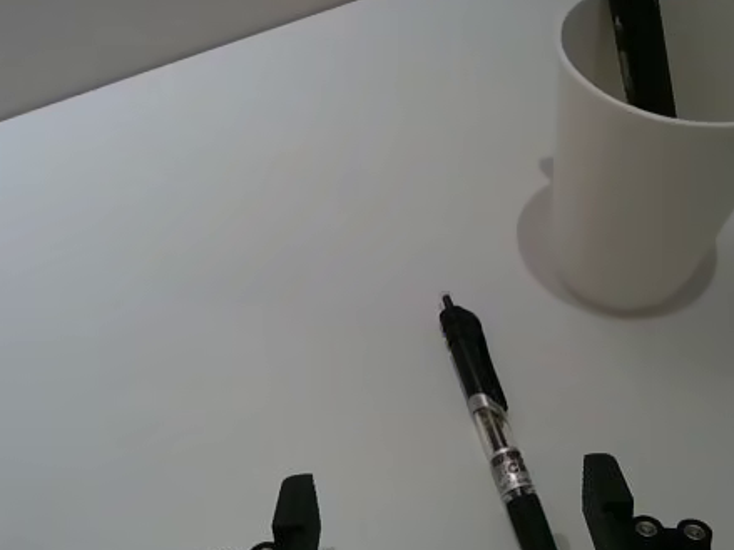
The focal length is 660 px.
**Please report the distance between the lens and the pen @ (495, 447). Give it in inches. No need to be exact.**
It's roughly 10 in from the lens.

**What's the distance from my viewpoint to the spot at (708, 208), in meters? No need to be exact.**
It's about 0.22 m away.

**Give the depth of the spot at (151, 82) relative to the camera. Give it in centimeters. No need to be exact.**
Estimated at 41 cm.

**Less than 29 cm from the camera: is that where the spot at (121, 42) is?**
no

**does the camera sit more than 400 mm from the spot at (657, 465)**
no

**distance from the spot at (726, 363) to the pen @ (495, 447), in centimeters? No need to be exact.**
Looks like 11 cm.

